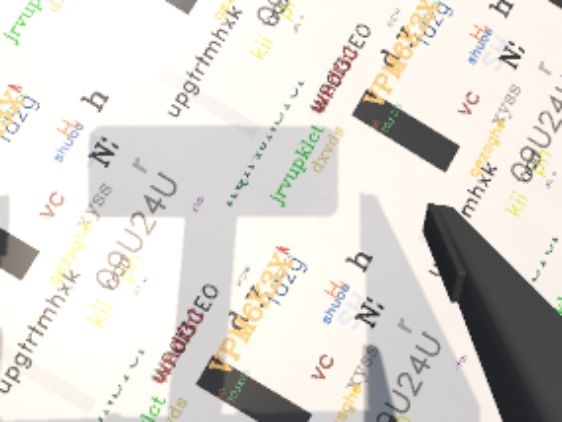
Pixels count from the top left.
Input: How far is the surface at x=314, y=302 away from the surface at x=259, y=350, in metres? Return JSON.
Output: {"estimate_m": 0.021}
Input: Distance of the surface at x=314, y=302 from the lens, in metres? Return JSON.
Output: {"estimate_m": 0.199}
Input: how far is it the surface at x=156, y=66 to the surface at x=249, y=52
I need it in metres. Return JSON.
Output: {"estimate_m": 0.028}
Input: Distance between the surface at x=383, y=97 and the surface at x=24, y=109 please
I need it in metres. Return JSON.
Output: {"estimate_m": 0.106}
Input: distance camera the surface at x=24, y=109
I need it in metres. Return JSON.
Output: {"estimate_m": 0.183}
Input: depth of the surface at x=66, y=363
I need it in metres. Return JSON.
Output: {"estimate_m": 0.186}
Input: Quick one: depth of the surface at x=383, y=97, in metres? Return JSON.
Output: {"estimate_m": 0.203}
